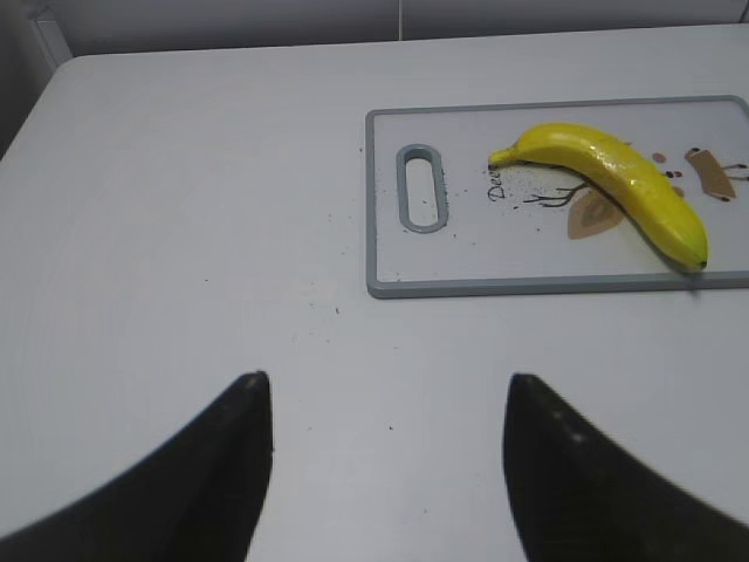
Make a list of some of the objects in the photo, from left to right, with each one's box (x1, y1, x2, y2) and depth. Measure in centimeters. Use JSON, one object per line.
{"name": "gray cutting board", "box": [366, 96, 749, 297], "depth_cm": 44.7}
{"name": "yellow banana", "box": [489, 123, 708, 272], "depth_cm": 44.0}

